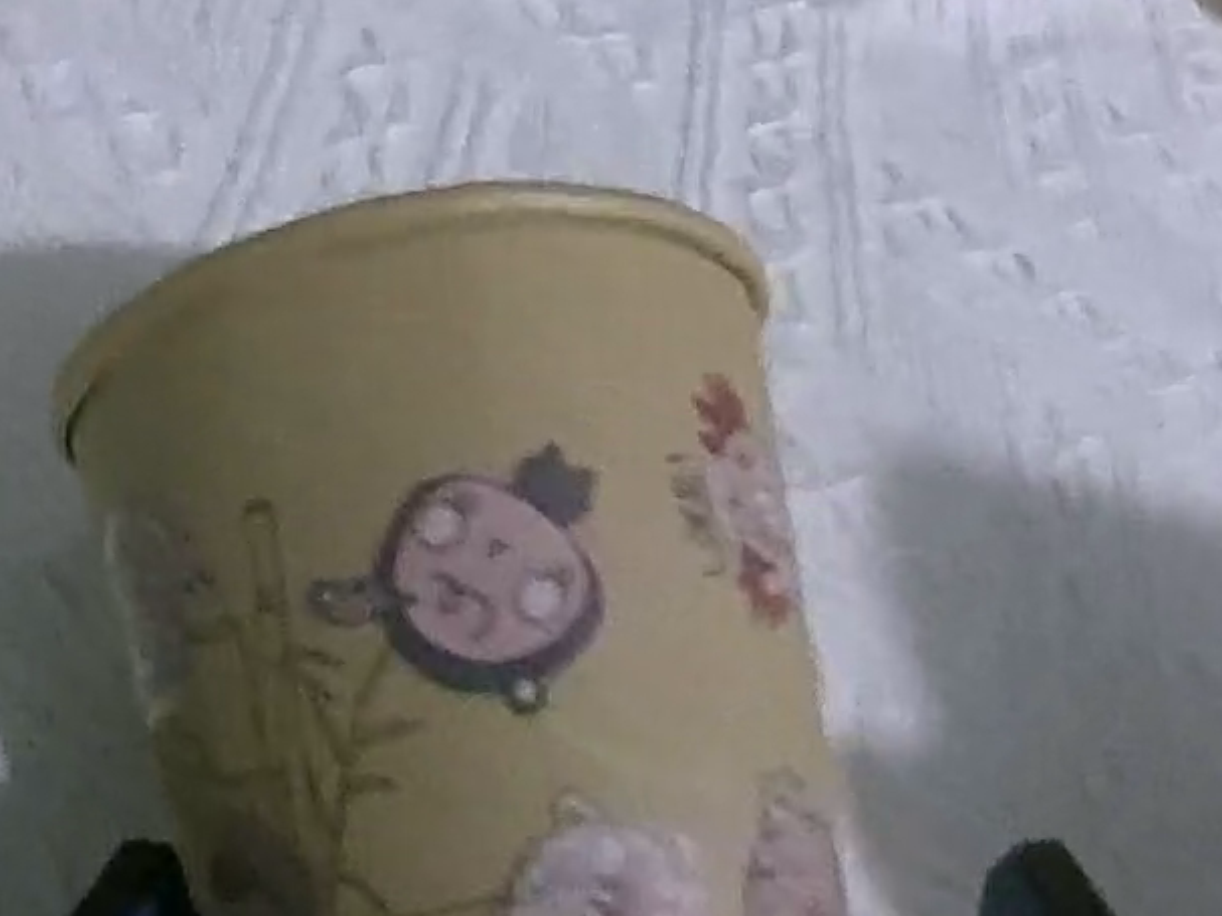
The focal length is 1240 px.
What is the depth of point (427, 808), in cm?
8.8
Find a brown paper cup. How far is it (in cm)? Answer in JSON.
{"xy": [425, 472], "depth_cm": 9.1}
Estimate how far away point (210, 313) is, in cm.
9.5
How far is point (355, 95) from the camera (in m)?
0.194
